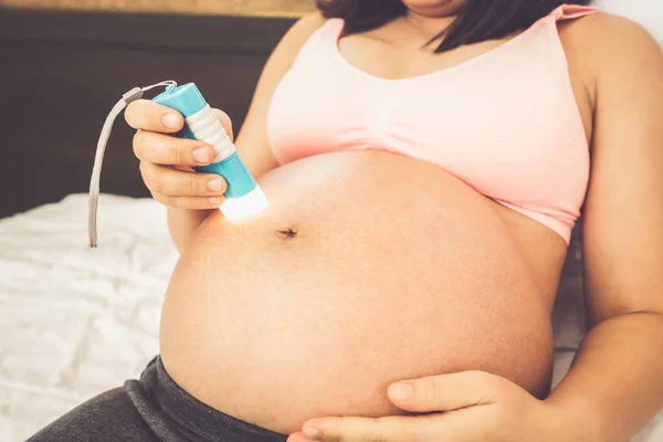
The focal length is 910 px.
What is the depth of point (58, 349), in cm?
95.0
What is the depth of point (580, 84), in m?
0.791
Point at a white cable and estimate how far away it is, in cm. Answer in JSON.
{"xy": [102, 151], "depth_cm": 66.8}
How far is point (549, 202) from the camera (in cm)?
79.1
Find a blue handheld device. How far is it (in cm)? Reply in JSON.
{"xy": [223, 150], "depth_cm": 66.0}
